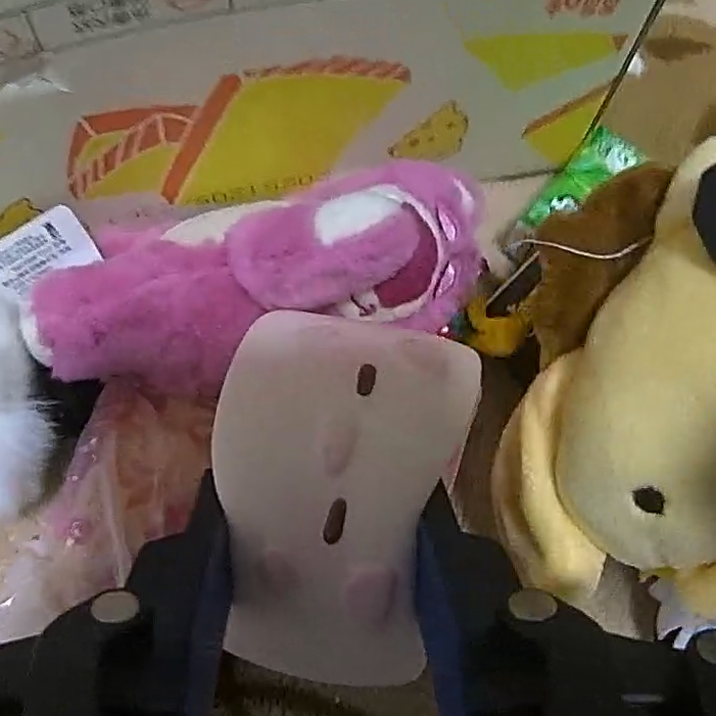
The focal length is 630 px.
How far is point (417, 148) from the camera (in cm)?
18.5
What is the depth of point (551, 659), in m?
0.066
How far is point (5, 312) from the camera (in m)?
0.140
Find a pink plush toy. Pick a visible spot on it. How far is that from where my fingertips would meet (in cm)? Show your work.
Where the fingertips would meet: at (321, 490), depth ≈ 13.1 cm
Pink plush toy: at (384, 246), depth ≈ 13.1 cm
Forward = object depth − fingertip depth = 13.1 − 13.1 = 0.0 cm
Right of the fingertips ≈ 1.3 cm
Down from the fingertips ≈ -5.1 cm
Distance = √(forward² + right² + down²) = √(0.0² + 1.3² + (-5.1)²) = 5.3 cm
